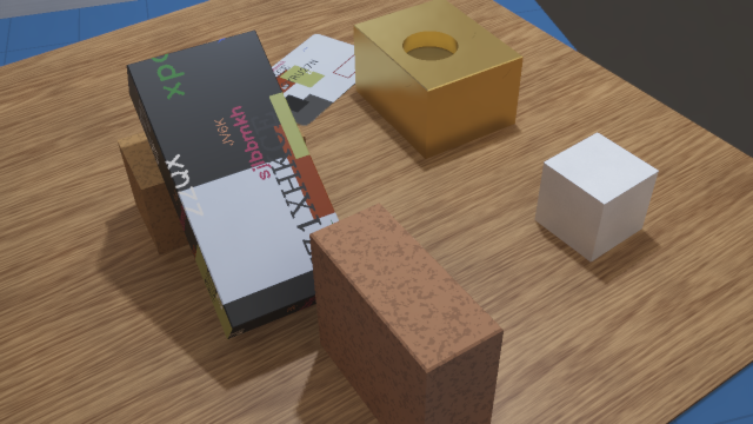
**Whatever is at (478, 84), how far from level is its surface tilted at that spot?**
About 90 degrees.

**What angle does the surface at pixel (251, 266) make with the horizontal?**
About 33 degrees.

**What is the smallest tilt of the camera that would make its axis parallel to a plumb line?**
About 47 degrees.

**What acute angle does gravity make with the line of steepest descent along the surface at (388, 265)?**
About 90 degrees.

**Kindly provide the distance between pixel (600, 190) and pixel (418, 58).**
About 13.7 cm.

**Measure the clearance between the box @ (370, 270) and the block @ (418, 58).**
About 11.0 cm.

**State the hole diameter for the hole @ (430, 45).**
About 3.0 cm.

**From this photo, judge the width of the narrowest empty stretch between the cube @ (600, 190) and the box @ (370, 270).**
About 9.6 cm.

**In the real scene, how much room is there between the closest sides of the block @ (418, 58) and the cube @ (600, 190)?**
About 6.4 cm.

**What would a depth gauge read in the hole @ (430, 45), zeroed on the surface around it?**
About 1.0 cm.

